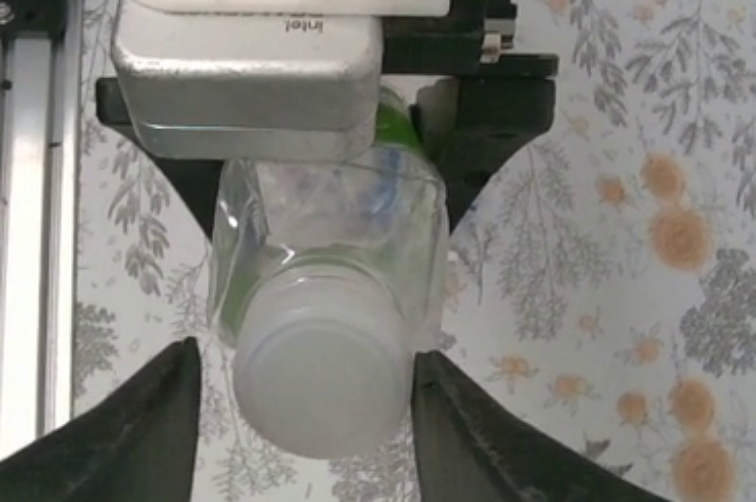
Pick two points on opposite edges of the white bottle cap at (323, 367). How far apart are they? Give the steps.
Physical size ≈ 3.6 cm
Opposite edges: (310, 456), (338, 266)
Apparent size = √((338 - 310)² + (456 - 266)²) = 192 px
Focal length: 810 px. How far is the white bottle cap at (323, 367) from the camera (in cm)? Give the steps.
Distance = focal length × physical size / apparent size = 810 × 3.6 / 192 = 15.2 cm
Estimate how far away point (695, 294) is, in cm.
51.1
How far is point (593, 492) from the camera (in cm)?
8.1
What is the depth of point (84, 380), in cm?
45.5
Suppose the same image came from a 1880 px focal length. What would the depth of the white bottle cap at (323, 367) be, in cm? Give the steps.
Distance = focal length × physical size / apparent size = 1880 × 3.6 / 192 = 35.2 cm
